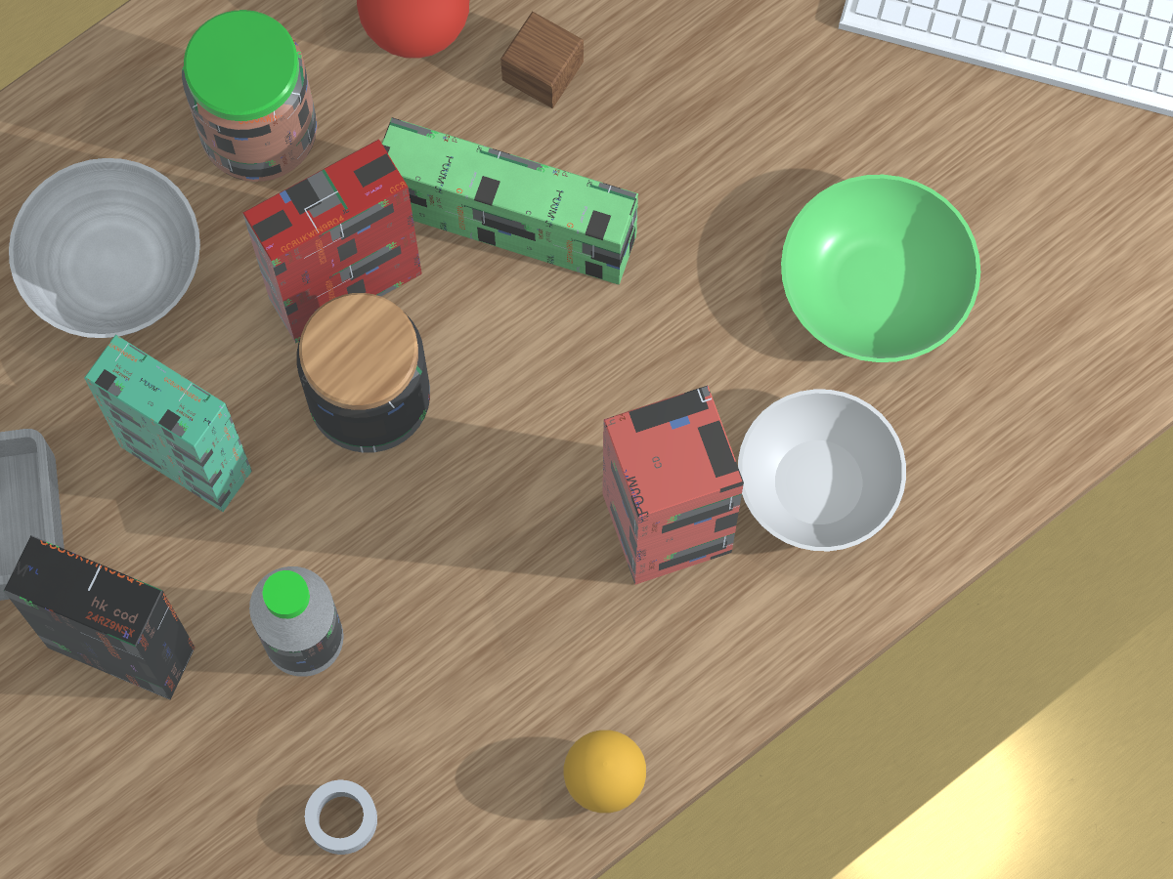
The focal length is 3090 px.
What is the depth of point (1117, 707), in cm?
292.7
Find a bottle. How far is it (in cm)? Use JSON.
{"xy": [296, 621], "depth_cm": 205.4}
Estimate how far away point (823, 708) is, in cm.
292.8
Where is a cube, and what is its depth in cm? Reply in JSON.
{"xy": [542, 60], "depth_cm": 224.4}
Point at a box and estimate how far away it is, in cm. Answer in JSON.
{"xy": [514, 201], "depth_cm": 216.7}
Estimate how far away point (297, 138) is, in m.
2.220
